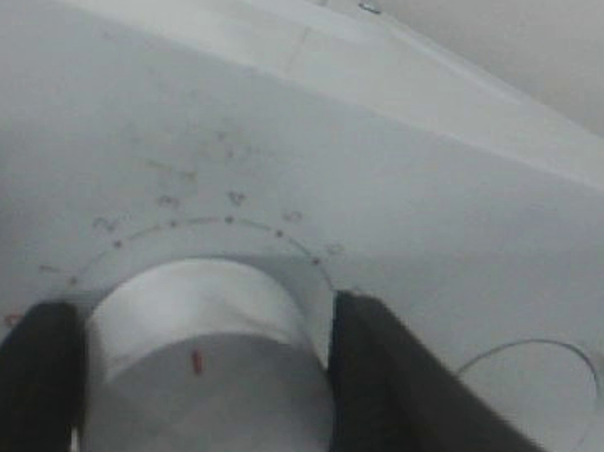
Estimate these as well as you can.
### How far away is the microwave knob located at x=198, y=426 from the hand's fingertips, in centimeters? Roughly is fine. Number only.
1

